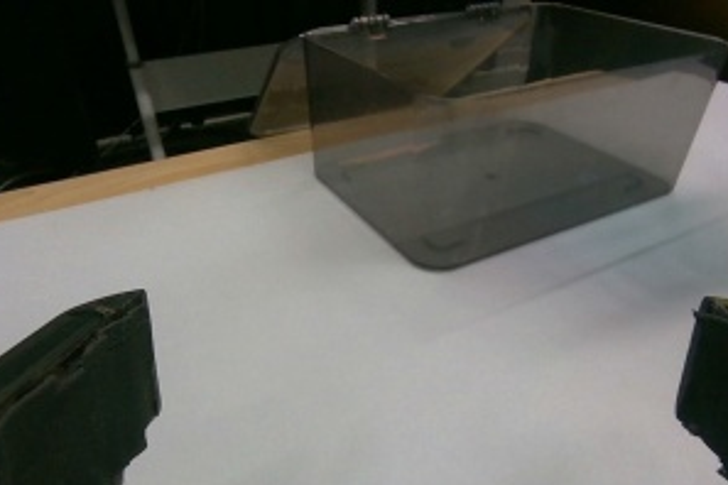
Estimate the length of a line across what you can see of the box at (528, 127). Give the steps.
Actual size ≈ 25.8 cm
Edges: (313, 160), (706, 100)
Size in the image = √((706 - 313)² + (160 - 100)²) = 398 px
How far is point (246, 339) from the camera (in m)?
0.259
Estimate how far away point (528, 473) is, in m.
0.201
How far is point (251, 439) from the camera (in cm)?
21.2
